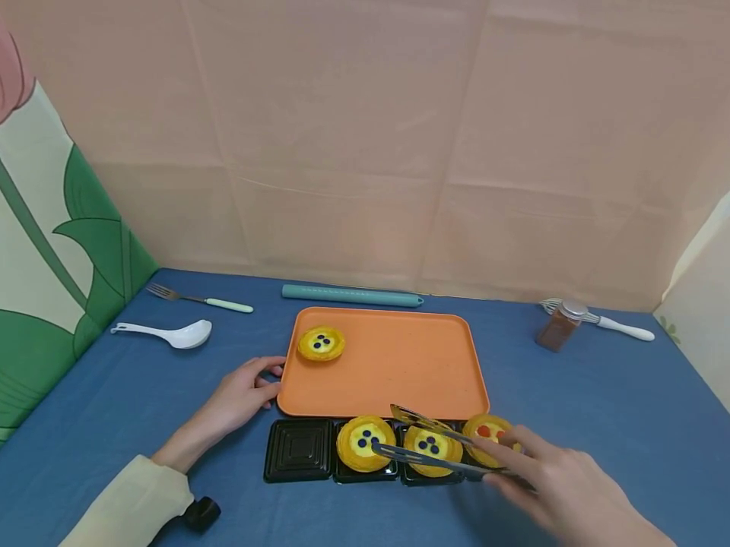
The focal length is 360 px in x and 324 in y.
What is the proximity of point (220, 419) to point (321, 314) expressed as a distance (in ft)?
0.832

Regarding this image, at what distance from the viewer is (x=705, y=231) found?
2.063 feet

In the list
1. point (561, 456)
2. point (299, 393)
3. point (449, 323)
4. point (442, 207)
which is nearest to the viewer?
point (561, 456)

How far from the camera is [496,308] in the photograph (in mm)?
721

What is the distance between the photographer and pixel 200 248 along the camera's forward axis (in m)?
0.678

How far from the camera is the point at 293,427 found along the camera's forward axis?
48.7cm

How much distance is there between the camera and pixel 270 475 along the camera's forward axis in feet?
1.441

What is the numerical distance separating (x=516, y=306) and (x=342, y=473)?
1.571 feet

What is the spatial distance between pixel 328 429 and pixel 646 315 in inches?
27.66

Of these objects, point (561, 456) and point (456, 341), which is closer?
point (561, 456)

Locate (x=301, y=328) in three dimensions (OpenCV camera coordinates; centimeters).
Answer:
(-10.5, 10.2, 60.7)

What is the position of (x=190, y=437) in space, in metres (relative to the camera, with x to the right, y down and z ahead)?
(-0.182, 0.191, 0.391)

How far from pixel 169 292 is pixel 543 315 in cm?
70.7

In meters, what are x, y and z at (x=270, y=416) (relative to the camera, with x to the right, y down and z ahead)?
(-0.127, 0.214, 0.497)

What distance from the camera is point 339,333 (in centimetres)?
58.6

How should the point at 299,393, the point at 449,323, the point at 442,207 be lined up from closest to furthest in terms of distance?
the point at 299,393 → the point at 442,207 → the point at 449,323

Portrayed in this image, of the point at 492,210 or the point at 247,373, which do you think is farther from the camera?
the point at 492,210

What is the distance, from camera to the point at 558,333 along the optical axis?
603 mm

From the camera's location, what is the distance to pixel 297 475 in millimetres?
445

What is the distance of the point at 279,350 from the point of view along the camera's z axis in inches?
22.95

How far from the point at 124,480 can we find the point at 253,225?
415mm

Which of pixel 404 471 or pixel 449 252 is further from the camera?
pixel 449 252

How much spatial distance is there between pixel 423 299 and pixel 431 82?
0.410 metres
